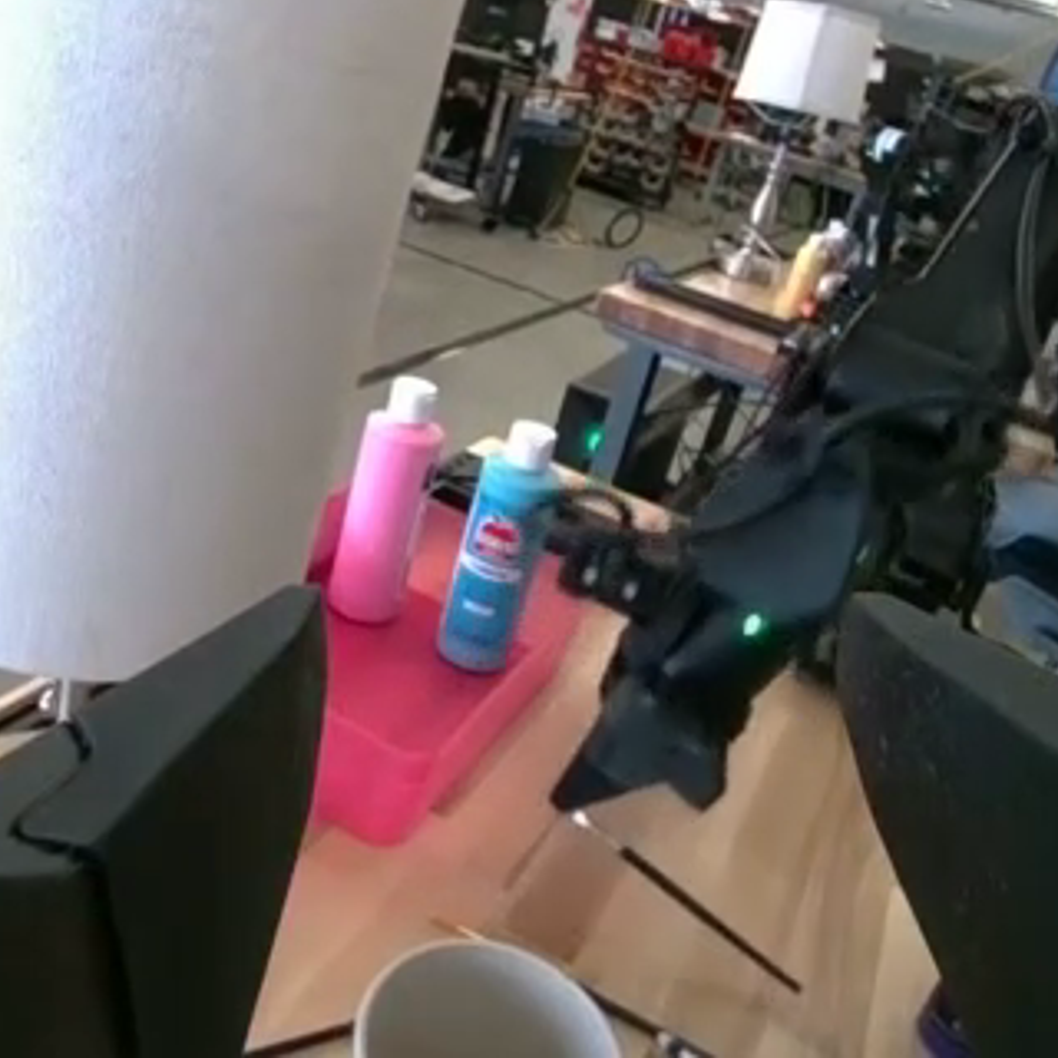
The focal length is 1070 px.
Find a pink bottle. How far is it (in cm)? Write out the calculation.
Location: (401, 441)
Edges: (356, 621), (418, 377)
Apparent span = sqrt((418 - 356)^2 + (621 - 377)^2) = 252 px
Real span ≈ 17.1 cm
Depth = focal length * real span / apparent span = 1070 * 17.1 / 252 = 72.6 cm
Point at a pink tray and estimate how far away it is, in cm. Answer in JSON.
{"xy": [418, 715], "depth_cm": 64.3}
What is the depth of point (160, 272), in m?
0.28
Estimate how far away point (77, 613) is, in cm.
32.1
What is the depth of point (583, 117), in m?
5.48
